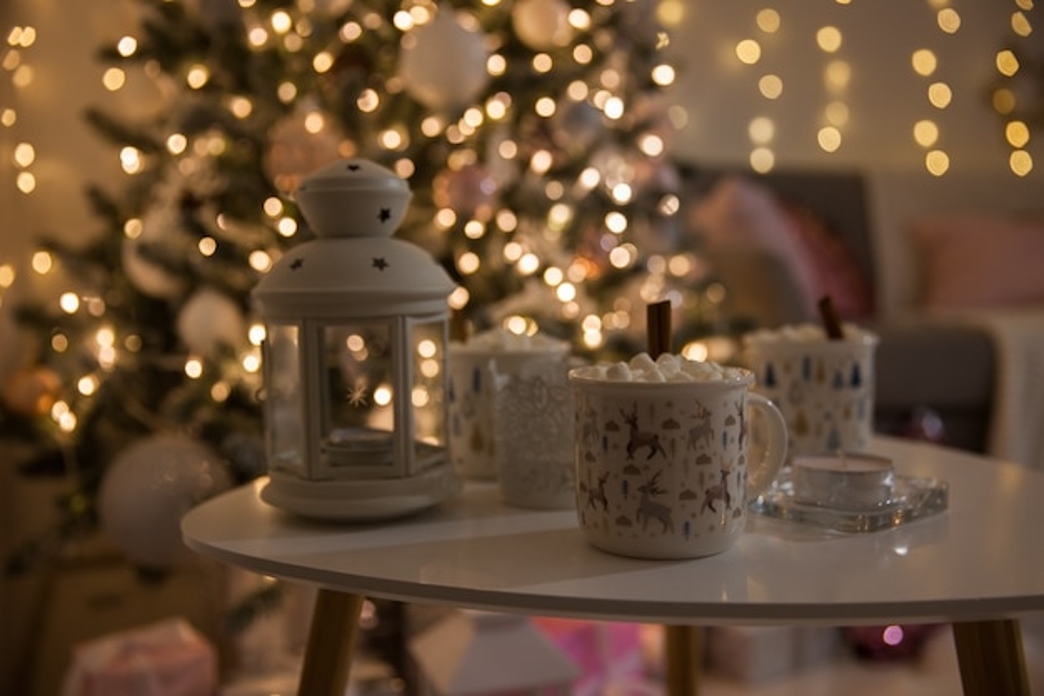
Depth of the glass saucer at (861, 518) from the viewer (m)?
It's roughly 0.971 m from the lens.
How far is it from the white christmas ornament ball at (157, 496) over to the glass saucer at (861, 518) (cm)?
Estimated: 77.9 cm.
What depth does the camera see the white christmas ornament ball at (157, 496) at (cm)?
149.9 cm from the camera.
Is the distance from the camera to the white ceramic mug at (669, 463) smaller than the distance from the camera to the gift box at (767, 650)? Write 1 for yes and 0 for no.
1
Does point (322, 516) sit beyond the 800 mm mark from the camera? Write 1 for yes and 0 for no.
1
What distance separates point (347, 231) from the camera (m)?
About 1.015 m.
